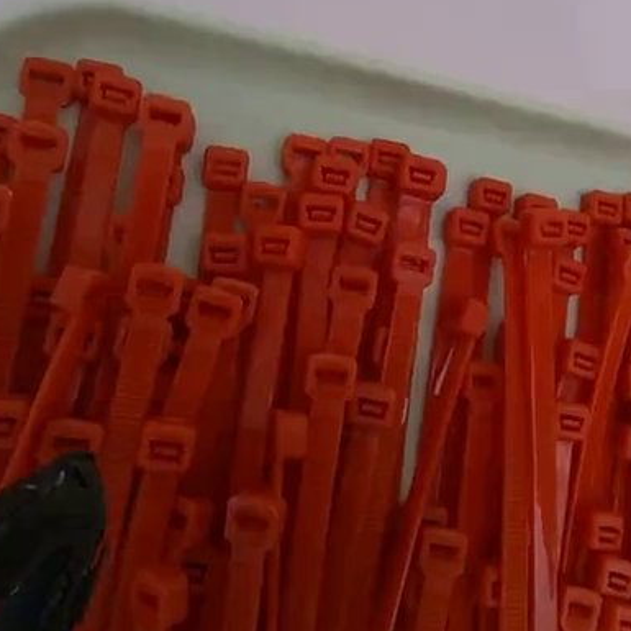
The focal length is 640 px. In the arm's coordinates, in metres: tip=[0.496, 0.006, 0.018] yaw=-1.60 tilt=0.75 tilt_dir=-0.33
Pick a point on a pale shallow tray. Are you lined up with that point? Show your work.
Pale shallow tray: pixel (251, 89)
Where the gripper would land if lowered straight down: (347, 465)
Offset right in the picture ≈ -0.021 m
Offset up in the picture ≈ 0.078 m
Picture right, in the arm's axes = (cos(yaw), sin(yaw)) = (cos(-1.60), sin(-1.60)) = (-0.029, -1.000)
Picture up, in the arm's axes = (-sin(yaw), cos(yaw)) = (1.000, -0.029)
Move = offset right × picture right + offset up × picture up = -0.021 × (-0.029, -1.000) + 0.078 × (1.000, -0.029) = (0.079, 0.019) m
Goal = tip + move = (0.496, 0.006) + (0.079, 0.019) = (0.575, 0.025) m
Distance to move = √(0.079² + 0.019²) = 0.081 m
Lined up (within 0.02 m)? 0.081 ≥ 0.02, so no
